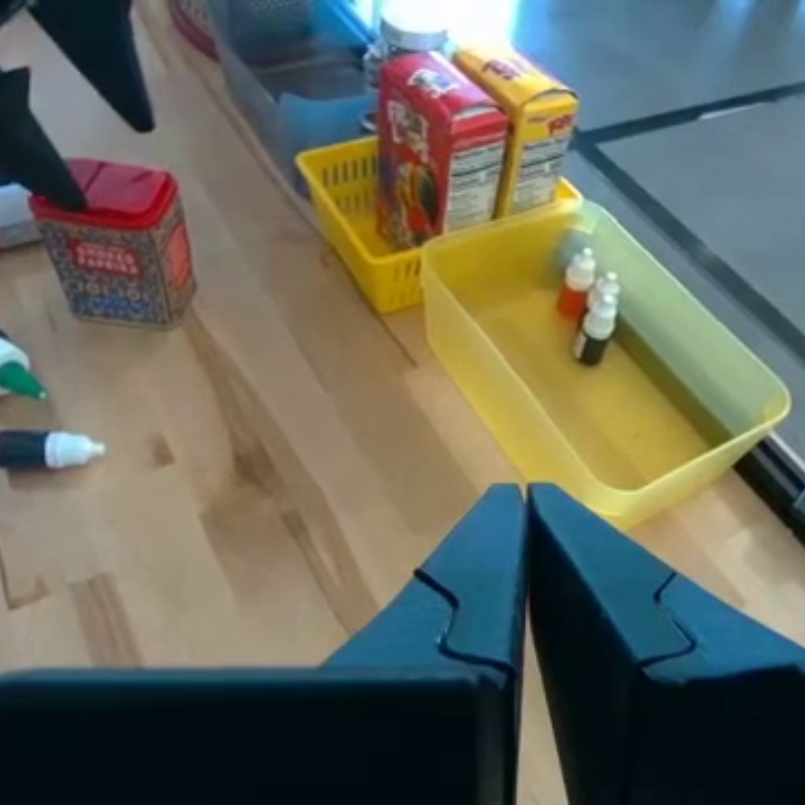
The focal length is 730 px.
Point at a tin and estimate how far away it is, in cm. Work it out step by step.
Location: (115, 247)
Endpoints: (96, 160), (133, 323)
Size in pixels = √((133 - 96)² + (323 - 160)²) = 167 px
Actual size ≈ 9.0 cm
Depth = focal length × actual size / size in pixels = 730 × 9.0 / 167 = 39.3 cm
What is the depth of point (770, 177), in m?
2.149
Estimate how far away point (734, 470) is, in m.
0.410
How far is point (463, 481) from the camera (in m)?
0.385
